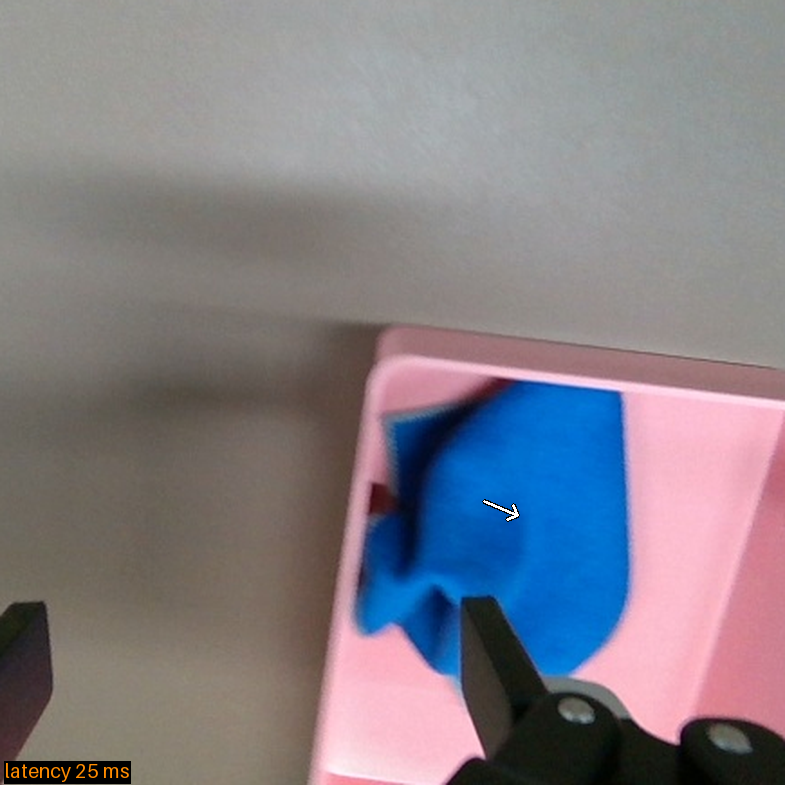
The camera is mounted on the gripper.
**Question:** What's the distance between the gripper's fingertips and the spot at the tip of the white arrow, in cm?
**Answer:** approx 23.6 centimetres

